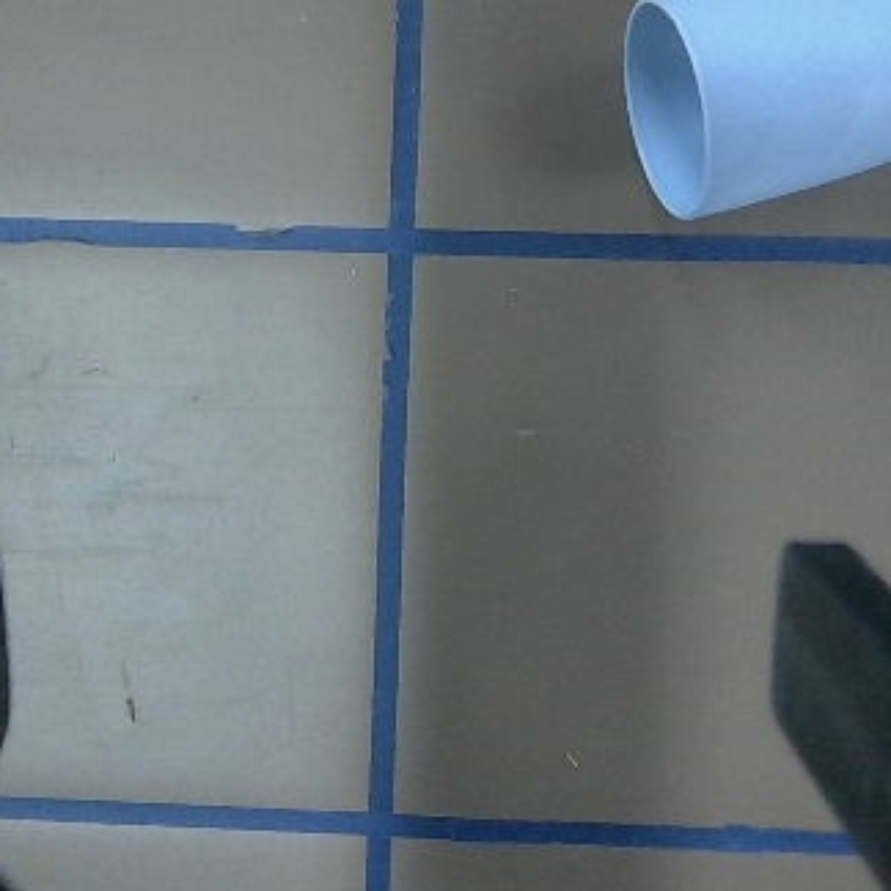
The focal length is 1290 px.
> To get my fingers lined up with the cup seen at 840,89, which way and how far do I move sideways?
Approximately 15.8 cm to the right.
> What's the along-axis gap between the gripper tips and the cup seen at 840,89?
Approx. 27.3 cm.
